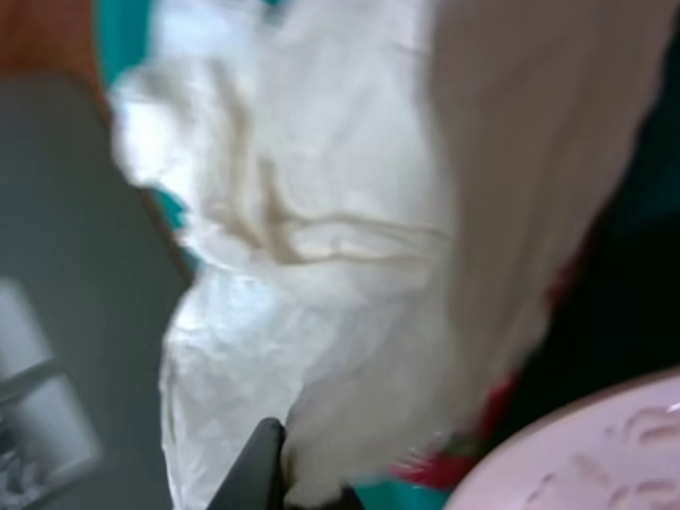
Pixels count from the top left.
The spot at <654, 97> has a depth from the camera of 3.7 inches.
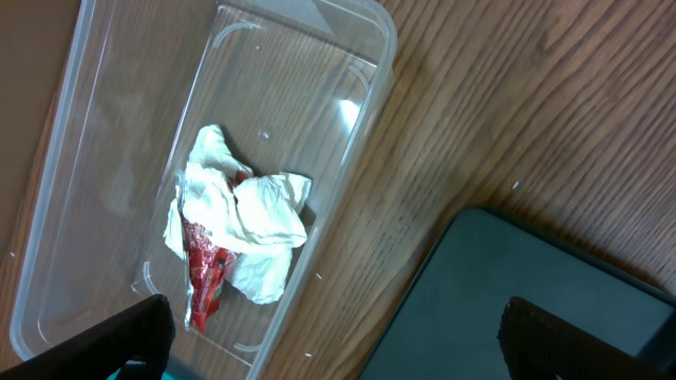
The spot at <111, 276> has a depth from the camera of 12.8 inches.
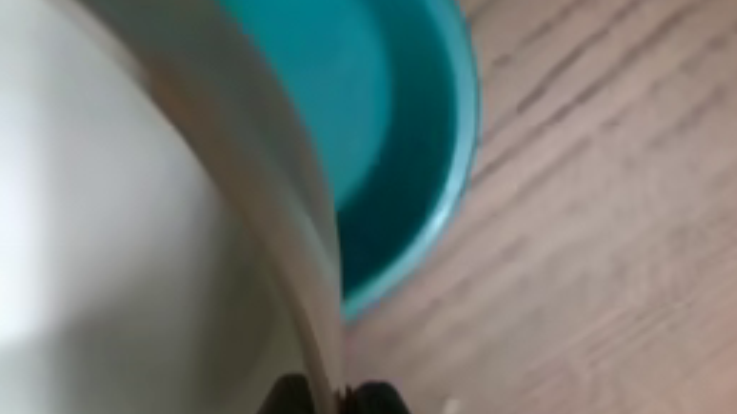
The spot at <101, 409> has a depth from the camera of 6.2 inches.
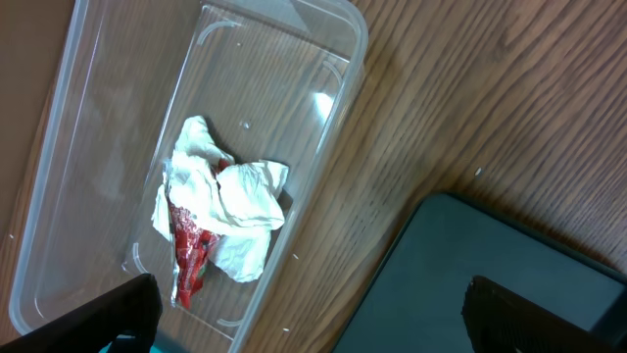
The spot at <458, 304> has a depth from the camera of 9.9 inches.
